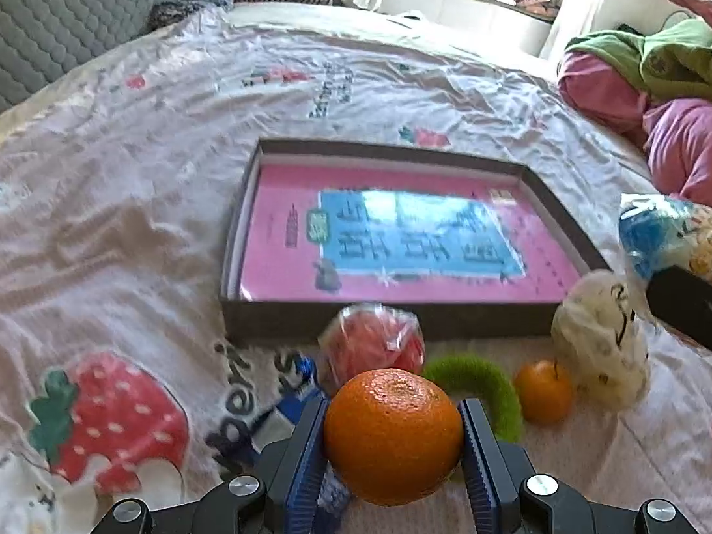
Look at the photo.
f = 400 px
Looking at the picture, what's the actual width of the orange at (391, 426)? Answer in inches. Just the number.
1.5
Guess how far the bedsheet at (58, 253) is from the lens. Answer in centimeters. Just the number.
23.6
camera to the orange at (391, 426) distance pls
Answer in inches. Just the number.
3.8
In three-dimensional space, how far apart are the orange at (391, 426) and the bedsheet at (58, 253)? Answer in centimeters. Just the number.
31.3
